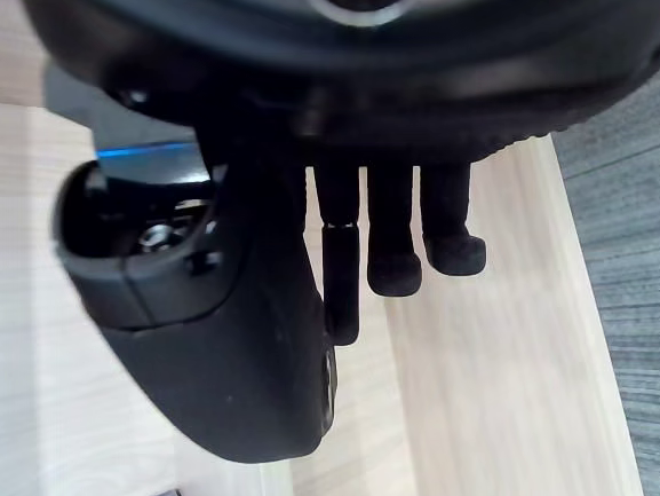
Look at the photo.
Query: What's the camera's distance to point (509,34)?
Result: Looks like 0.041 meters.
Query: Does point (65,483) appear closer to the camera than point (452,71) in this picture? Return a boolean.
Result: False
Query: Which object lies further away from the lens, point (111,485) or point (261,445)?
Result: Probably point (111,485).
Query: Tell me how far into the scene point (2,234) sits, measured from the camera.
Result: That's 0.379 meters.
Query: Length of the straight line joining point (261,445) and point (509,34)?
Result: My estimate is 0.084 meters.
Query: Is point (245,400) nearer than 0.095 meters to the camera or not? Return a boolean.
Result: True
